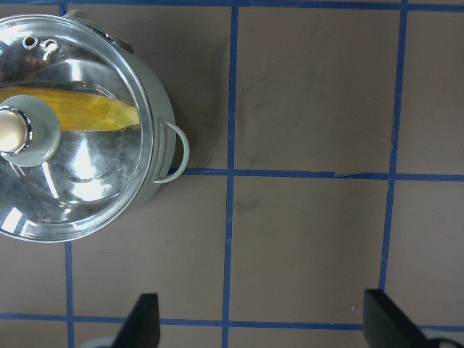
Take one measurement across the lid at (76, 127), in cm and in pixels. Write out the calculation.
Actual span ≈ 23.0 cm
Opposite edges: (76, 21), (76, 237)
Apparent span = 237 - 21 = 216 px
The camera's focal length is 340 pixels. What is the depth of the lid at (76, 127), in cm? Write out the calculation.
Distance = focal length * actual span / apparent span = 340 * 23.0 / 216 = 36.2 cm
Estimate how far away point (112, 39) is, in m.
0.37
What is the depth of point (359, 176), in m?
0.49
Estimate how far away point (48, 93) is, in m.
0.40
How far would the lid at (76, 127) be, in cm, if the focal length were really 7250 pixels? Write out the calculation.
Distance = focal length * actual span / apparent span = 7250 * 23.0 / 216 = 772.0 cm
